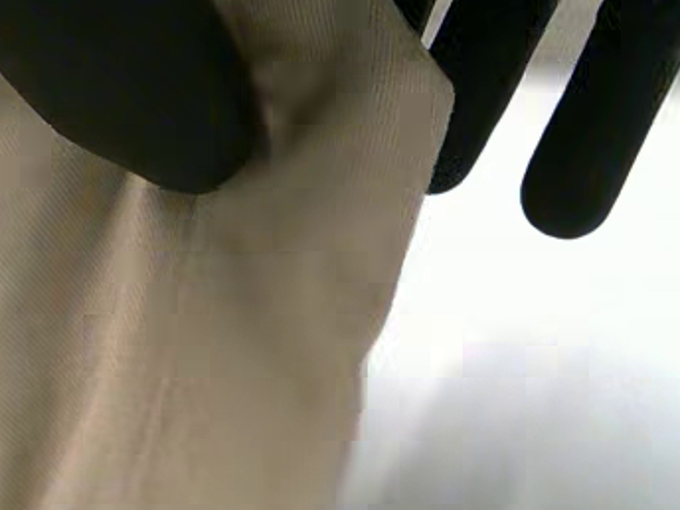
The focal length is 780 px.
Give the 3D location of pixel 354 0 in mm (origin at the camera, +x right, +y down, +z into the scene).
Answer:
(2, -36, 109)

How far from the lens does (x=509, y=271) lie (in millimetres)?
335

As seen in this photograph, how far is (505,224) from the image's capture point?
14.71 inches

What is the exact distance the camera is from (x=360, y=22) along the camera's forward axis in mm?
109

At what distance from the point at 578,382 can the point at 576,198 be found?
0.519 ft

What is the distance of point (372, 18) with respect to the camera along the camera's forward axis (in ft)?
0.358

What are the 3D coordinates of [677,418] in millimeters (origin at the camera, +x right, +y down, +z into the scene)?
(107, 52, 251)

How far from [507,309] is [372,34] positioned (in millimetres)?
218

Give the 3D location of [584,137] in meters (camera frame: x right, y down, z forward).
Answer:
(0.039, -0.019, 0.124)

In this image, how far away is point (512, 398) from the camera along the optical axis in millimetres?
266

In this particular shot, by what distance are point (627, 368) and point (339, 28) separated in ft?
0.675

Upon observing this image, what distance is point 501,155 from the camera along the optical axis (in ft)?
1.460

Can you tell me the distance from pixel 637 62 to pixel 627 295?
211 millimetres

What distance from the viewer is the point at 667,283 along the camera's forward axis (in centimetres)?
31.7

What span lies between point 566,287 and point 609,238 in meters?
0.049

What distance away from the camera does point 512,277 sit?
1.084 ft

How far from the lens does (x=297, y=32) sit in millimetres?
110
